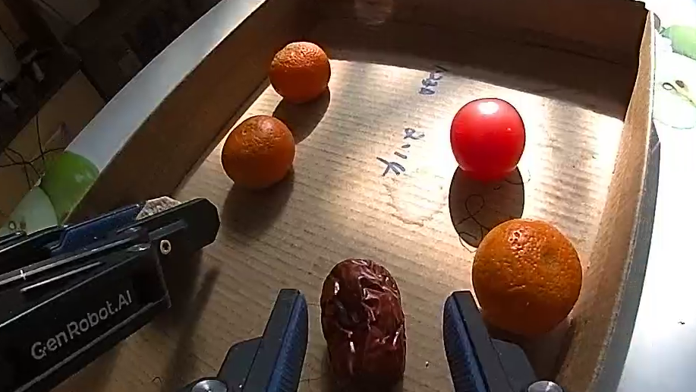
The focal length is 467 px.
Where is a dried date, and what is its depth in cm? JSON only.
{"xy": [362, 327], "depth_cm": 13.1}
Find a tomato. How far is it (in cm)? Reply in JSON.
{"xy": [487, 139], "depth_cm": 16.6}
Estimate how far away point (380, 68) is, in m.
0.240
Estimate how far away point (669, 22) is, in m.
0.219
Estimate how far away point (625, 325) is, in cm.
13.7
